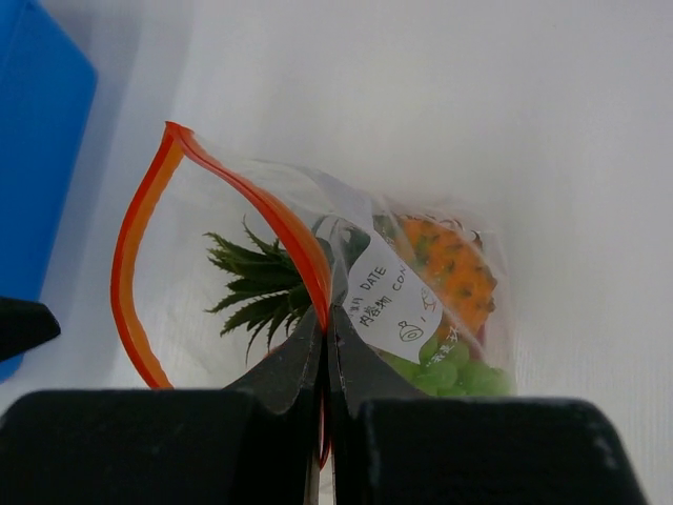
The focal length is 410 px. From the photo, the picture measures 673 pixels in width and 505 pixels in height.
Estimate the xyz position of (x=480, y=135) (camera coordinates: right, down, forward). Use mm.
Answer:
(130, -109, 370)

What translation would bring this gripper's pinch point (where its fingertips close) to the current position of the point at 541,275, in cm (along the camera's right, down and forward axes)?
(17.6, -0.4, 19.7)

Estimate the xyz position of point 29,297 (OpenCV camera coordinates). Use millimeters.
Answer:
(-288, 39, 383)

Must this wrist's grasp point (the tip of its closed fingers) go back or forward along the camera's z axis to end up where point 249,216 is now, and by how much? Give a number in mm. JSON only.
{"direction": "forward", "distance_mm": 234}

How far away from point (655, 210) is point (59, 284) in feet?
1.79

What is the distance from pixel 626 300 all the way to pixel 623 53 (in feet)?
0.73

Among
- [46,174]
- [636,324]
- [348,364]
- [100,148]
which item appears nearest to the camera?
[348,364]

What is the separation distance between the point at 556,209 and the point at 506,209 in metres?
0.04

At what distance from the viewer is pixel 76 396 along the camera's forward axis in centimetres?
3.4

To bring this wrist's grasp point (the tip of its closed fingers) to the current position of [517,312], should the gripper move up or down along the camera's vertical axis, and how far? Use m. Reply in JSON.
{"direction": "down", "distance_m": 0.027}

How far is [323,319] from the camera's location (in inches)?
4.92

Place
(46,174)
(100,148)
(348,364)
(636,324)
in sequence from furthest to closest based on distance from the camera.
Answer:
(100,148), (46,174), (636,324), (348,364)

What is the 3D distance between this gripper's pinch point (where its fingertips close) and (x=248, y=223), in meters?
0.25

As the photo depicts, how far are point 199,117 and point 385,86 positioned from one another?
0.606 feet

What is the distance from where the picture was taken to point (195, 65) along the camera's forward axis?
41.7 cm

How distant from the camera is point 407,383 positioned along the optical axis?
8.1 cm

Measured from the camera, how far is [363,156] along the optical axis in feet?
1.25

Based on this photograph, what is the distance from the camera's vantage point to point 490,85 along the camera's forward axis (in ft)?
1.24

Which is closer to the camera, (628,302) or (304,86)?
(628,302)

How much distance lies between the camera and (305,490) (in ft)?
0.23

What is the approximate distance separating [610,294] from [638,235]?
56mm

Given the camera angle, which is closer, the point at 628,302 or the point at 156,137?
the point at 628,302

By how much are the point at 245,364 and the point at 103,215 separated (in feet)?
0.68

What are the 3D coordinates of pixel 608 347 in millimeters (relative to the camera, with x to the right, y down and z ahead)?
(221, 74, 331)

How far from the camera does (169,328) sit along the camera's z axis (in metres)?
0.38

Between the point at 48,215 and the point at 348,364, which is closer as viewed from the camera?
the point at 348,364

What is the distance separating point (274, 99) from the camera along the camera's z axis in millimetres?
400
